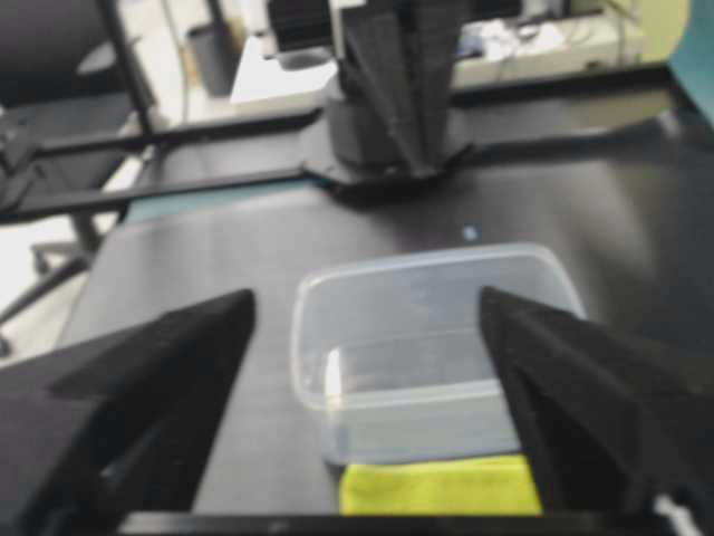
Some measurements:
### Which one's nearer, the spot at (682, 274) or the spot at (214, 242)?
The spot at (682, 274)

### Estimate the distance between the camera and the spot at (283, 154).
85.4 centimeters

### Which of these is closer to the viewer: the spot at (292, 92) or the spot at (273, 322)?
The spot at (273, 322)

### the spot at (524, 42) further from lens than the spot at (712, 419)
Yes

